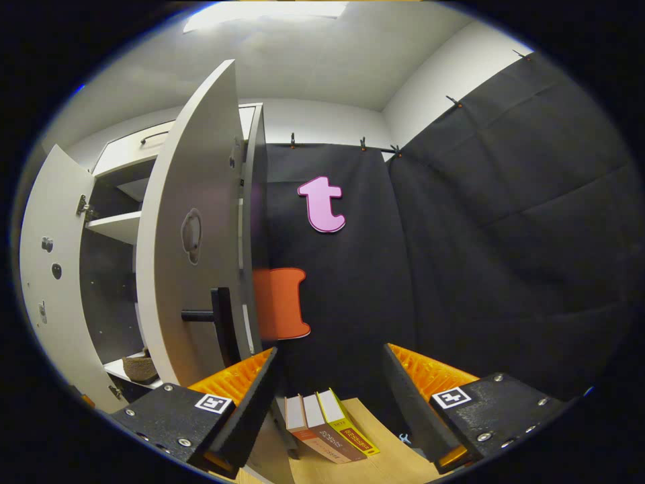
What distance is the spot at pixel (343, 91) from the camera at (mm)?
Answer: Approximately 1423 millimeters.
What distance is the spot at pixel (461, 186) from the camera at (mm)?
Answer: Approximately 576 millimeters.
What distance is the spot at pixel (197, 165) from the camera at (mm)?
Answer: Approximately 182 millimeters.
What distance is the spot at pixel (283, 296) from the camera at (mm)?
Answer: Approximately 728 millimeters.
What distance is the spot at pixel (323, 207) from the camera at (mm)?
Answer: Approximately 844 millimeters.
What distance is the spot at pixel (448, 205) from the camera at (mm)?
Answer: Approximately 646 millimeters.
